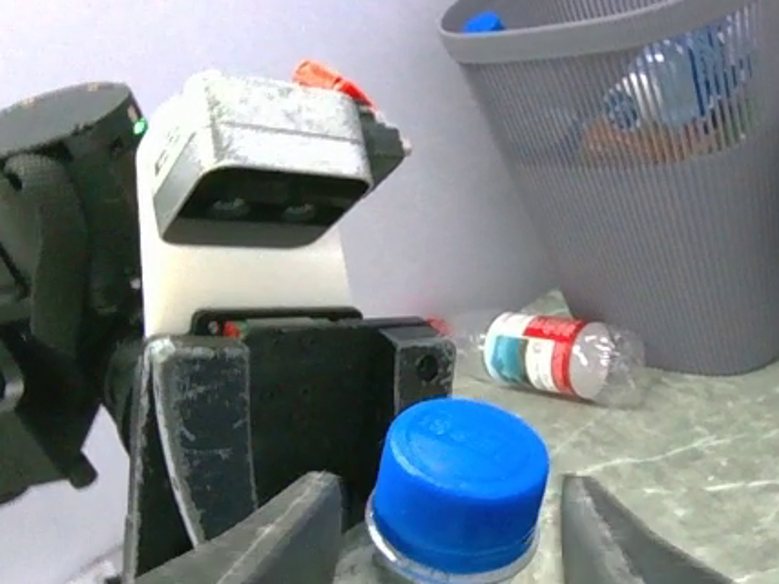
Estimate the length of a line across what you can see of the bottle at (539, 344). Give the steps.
Real size ≈ 6.0 cm
Opposite edges: (530, 388), (545, 317)
Size in the image = √((545 - 530)² + (388 - 317)²) = 73 px
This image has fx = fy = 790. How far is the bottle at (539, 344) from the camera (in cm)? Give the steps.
Distance = focal length · real size / size in the image = 790 · 6.0 / 73 = 64.9 cm
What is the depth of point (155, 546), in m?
0.201
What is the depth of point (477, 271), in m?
0.783
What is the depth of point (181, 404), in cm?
18.2
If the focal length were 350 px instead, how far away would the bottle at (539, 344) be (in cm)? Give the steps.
Distance = focal length · real size / size in the image = 350 · 6.0 / 73 = 28.8 cm
